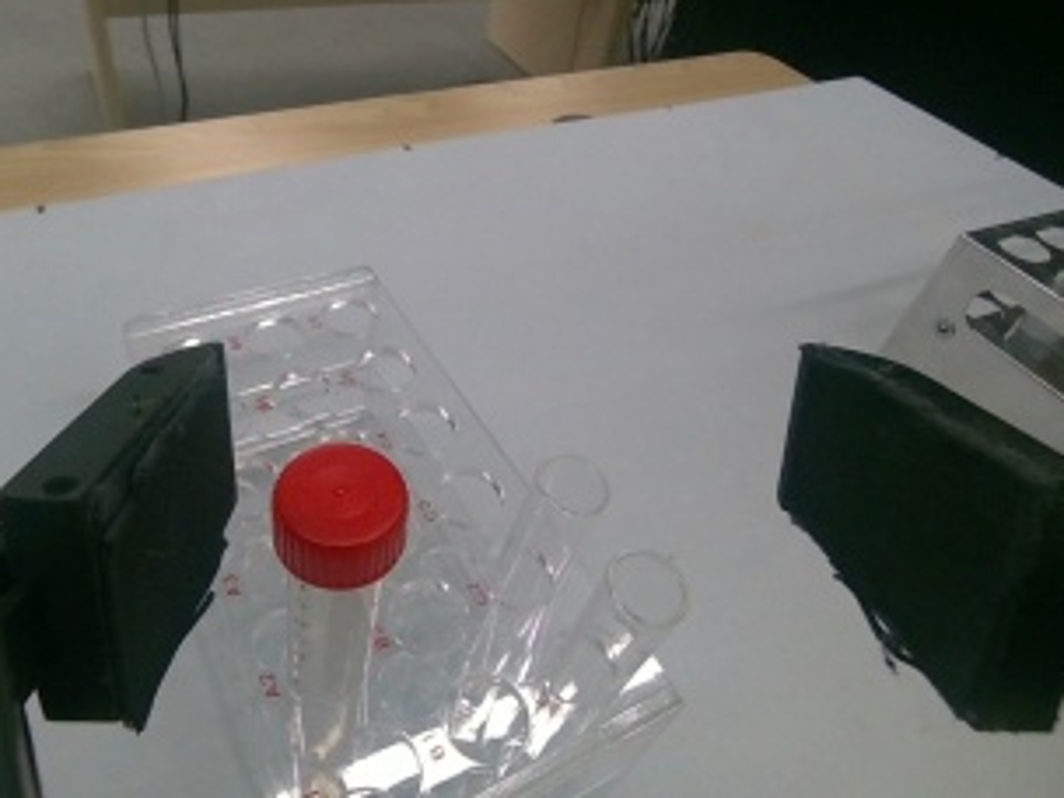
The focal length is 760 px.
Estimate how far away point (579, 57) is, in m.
1.788
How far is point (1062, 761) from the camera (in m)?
0.227
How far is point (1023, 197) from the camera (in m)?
0.478
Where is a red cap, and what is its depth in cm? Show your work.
Location: (341, 502)
Edges: (341, 446), (341, 589)
Size in pixels = 589 − 446 = 143 px
Actual size ≈ 2.2 cm
Depth = focal length × actual size ÷ size in pixels = 760 × 2.2 ÷ 143 = 11.7 cm
